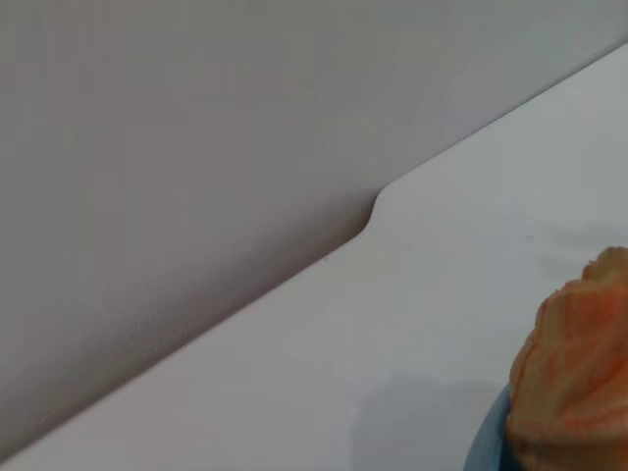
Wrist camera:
### Give an estimate of the distance between pixel <261, 189> and pixel <219, 151>.
1) 1.8 inches
2) 0.9 inches
1

### From the camera's viewpoint, is pixel <416, 68> closer in than the grey wall @ <197, 147>?
1) Yes
2) No
2

### Compute the depth of pixel <219, 151> in camera coordinates.
1) 11.9 inches
2) 7.7 inches
1

### Please report the distance between the lens and pixel <172, 240>.
1) 24.0 inches
2) 46.4 inches
3) 89.9 inches
4) 12.4 inches
4

### Can you see whether pixel <261, 189> or pixel <18, 371> is farther from the camera?
1) pixel <261, 189>
2) pixel <18, 371>
1

### Find the distance between pixel <481, 330> and the camera.
1) 13.7 inches
2) 8.9 inches
1

### How far does pixel <232, 415> lie from the point of view of this shot?
1) 8.2 inches
2) 3.8 inches
3) 5.6 inches
4) 12.1 inches
4

